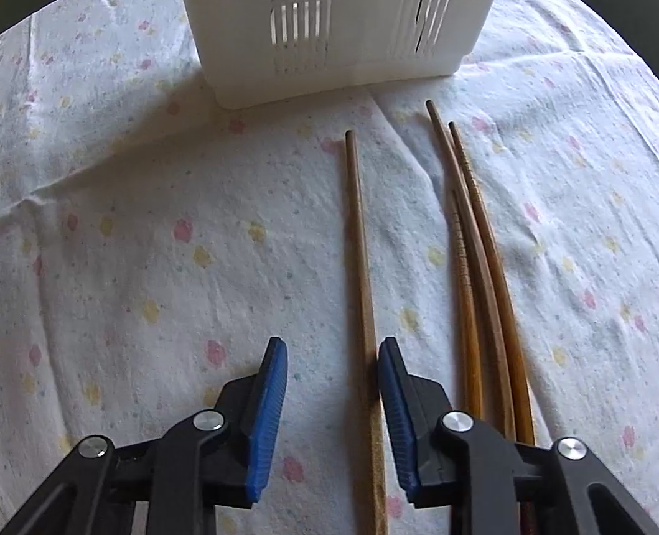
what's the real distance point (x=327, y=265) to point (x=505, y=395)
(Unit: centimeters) Around 8.4 cm.
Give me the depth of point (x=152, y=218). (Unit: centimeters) Around 14.7 cm.
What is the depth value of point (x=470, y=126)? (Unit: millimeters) Around 170 mm.
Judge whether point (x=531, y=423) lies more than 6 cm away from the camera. Yep.
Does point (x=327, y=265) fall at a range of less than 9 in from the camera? Yep.
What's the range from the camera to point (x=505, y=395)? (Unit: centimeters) Around 12.7 cm.
